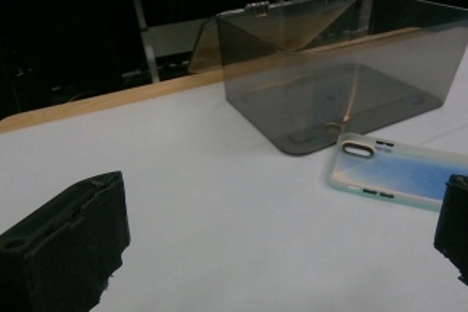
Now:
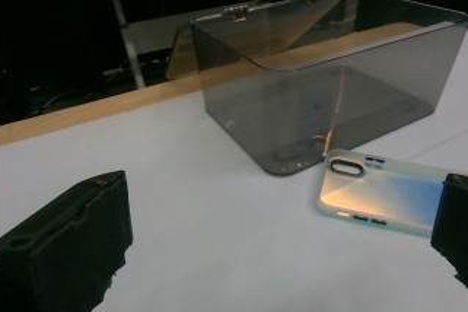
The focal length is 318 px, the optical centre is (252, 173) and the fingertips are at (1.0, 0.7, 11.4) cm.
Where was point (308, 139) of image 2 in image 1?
[322, 125]
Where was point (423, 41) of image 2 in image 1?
[433, 38]
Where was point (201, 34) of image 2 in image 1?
[226, 25]
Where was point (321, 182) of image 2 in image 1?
[334, 162]
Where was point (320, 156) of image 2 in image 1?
[333, 140]
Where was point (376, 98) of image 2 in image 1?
[388, 88]
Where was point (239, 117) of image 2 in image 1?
[258, 105]
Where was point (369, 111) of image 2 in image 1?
[381, 100]
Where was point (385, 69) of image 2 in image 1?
[397, 66]
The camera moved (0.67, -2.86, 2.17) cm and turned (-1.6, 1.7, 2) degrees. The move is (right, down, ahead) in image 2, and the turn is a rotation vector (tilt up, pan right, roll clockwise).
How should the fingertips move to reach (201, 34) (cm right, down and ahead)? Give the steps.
Same point in image 1: (226, 25)
Lens distortion: small
Corrected for the turn = (226, 25) rotated by (1.6, -1.7, -2) degrees = (211, 15)
Parallax in y = 15 - 34 = -19 px
Pixels from centre = 15 - 173 = -158 px
Depth = (focal length · move down - pixels from centre · move ahead) / parallax = (318 · (-2.86) - (-158) · 2.17) / (-19) = (-909.48 - (-342.86)) / (-19) = -566.62 / (-19) = 29.8 cm
Right of the camera ≈ -4.8 cm
Down from the camera ≈ -13.2 cm
Offset = (right, down, depth) - fingertips = (-4.8, -13.2, 29.8) - (1.0, 0.7, 11.4) = (-5.8, -13.9, 18.4) cm
If I closed now, would that point be between the fingertips? no
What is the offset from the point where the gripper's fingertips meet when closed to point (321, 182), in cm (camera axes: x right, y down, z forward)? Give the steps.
Same point in image 1: (334, 162)
Lens distortion: small
Corrected for the turn = (334, 162) rotated by (1.6, -1.7, -2) degrees = (324, 151)
Parallax in y = 151 - 182 = -31 px
Pixels from centre = 151 - 173 = -22 px
Depth = (focal length · move down - pixels from centre · move ahead) / parallax = (318 · (-2.86) - (-22) · 2.17) / (-31) = (-909.48 - (-47.74)) / (-31) = -861.74 / (-31) = 27.8 cm
Right of the camera = (x - centre x) · depth / focal length = (321 - 252) · 27.8 / 318 = 6.0 cm
Down from the camera = (y - centre y) · depth / focal length = (182 - 173) · 27.8 / 318 = 0.8 cm
Offset = (right, down, depth) - fingertips = (6.0, 0.8, 27.8) - (1.0, 0.7, 11.4) = (5.0, 0.1, 16.4) cm
If I closed now, would that point be between the fingertips? no
